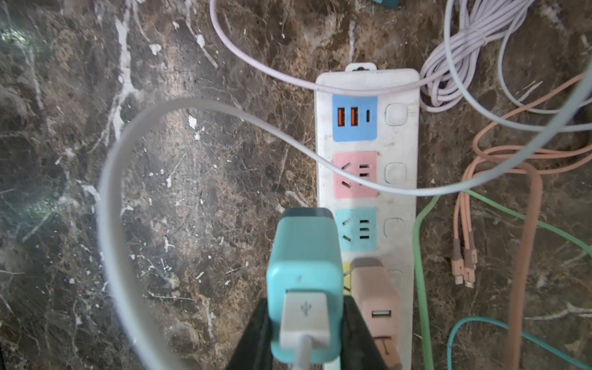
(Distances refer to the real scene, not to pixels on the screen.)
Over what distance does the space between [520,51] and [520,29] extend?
1.6cm

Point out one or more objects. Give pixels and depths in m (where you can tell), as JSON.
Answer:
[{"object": "vacant light-blue socket", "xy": [356, 229], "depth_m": 0.185}, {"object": "white cable", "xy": [107, 203]}, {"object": "teal plug", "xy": [305, 270], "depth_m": 0.075}]

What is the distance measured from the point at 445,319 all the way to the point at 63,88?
409 mm

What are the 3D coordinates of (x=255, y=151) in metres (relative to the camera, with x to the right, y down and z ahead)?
(-0.036, -0.029, 0.207)

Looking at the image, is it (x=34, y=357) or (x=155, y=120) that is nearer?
(x=155, y=120)

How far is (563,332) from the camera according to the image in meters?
0.223

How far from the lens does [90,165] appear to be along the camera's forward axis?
21.8 cm

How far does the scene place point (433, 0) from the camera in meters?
0.179

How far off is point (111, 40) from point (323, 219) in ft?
0.766

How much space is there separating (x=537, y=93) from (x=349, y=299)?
24.3 centimetres

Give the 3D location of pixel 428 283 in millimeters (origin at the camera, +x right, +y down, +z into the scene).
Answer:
(130, 90, 221)

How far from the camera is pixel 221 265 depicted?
8.97 inches

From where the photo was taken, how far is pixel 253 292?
23.1cm

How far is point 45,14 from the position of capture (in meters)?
0.198

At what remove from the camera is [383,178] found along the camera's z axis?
17.8 centimetres

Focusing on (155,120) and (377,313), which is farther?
(155,120)

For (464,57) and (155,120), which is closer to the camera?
(464,57)

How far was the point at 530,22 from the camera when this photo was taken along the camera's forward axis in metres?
0.178
